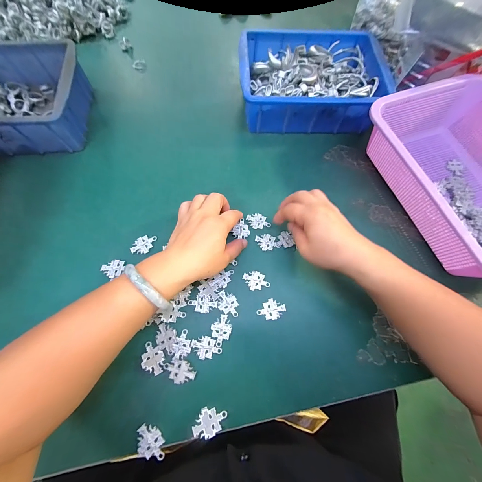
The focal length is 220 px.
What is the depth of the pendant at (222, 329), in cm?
27.8
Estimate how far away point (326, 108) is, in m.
0.357
